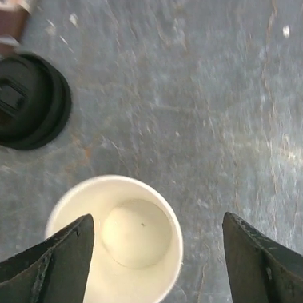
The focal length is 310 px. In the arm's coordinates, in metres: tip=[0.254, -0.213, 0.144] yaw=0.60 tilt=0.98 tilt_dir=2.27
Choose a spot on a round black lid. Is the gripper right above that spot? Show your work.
Round black lid: at (21, 101)
Going straight down, the gripper lands at: (168, 218)
Gap right in the image ≈ -0.138 m
Gap up in the image ≈ 0.102 m
Image right, in the arm's axes = (cos(yaw), sin(yaw)) = (cos(0.60), sin(0.60)) = (0.825, 0.565)
Image up, in the arm's axes = (-sin(yaw), cos(yaw)) = (-0.565, 0.825)
Move = gap right × image right + gap up × image up = -0.138 × (0.825, 0.565) + 0.102 × (-0.565, 0.825) = (-0.171, 0.006) m
Target = tip + move = (0.254, -0.213) + (-0.171, 0.006) = (0.083, -0.207) m
Distance to move = √((-0.171)² + 0.006²) = 0.171 m
Lined up (within 0.02 m)? 0.171 ≥ 0.02, so no
